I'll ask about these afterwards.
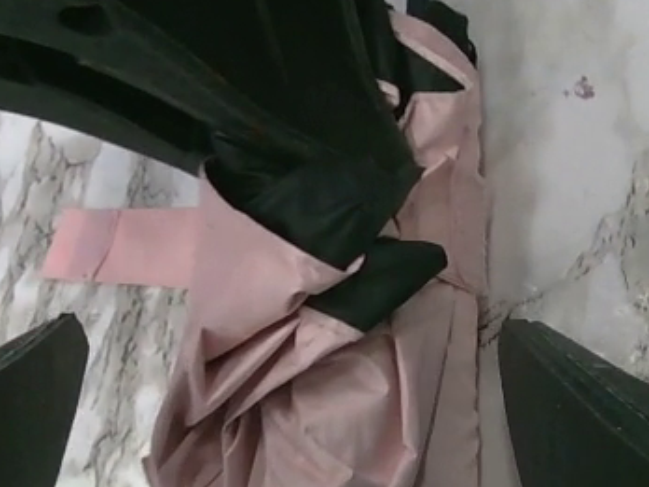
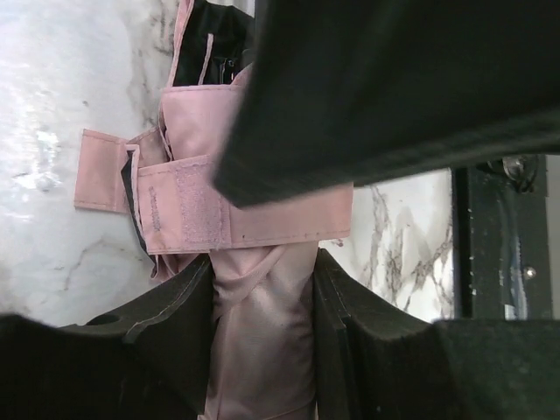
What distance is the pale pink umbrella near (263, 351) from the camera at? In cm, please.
The pale pink umbrella near (263, 351) sits about 11.3cm away.
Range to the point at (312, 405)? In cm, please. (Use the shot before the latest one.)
I'd say 13.7cm.
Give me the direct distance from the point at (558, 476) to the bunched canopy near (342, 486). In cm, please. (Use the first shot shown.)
3.7cm
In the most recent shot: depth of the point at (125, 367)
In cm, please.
I'd estimate 5.6cm.
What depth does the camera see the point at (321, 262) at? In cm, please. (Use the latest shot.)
12.2cm.
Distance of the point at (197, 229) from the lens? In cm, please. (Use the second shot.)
Its depth is about 10.7cm.
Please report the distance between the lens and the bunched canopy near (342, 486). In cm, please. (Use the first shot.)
12.8cm, roughly.
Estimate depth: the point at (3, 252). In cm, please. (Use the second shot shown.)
Close to 11.3cm.
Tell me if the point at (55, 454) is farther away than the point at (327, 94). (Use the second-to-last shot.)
Nope
